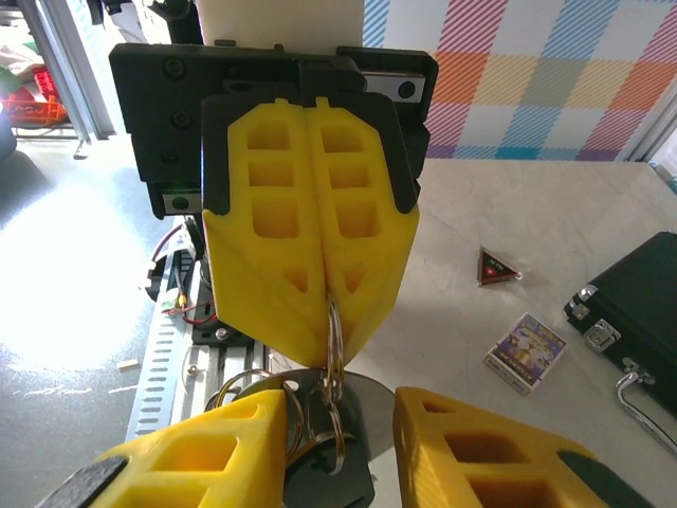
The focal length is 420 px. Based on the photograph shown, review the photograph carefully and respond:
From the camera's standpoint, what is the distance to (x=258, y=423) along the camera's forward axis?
0.074 m

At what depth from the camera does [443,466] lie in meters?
0.060

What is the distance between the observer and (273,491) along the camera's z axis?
7.8 cm

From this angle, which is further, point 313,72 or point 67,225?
point 67,225

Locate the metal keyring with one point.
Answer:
[333,323]

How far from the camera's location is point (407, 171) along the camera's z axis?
10.4cm

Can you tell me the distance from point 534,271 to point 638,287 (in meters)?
0.122

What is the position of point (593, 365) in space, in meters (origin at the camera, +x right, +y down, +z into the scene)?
(0.310, 0.131, 0.491)

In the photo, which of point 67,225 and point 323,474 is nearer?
point 323,474

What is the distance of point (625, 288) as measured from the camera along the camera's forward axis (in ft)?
1.602

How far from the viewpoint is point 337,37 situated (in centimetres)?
14.1

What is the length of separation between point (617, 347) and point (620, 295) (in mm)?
60

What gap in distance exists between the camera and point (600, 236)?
2.099ft

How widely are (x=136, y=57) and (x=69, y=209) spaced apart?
0.571m

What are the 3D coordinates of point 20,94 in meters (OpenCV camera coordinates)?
(-0.551, -0.283, 0.725)

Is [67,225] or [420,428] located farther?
[67,225]

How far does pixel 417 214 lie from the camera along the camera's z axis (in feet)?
0.324

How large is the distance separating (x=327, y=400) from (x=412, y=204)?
49mm
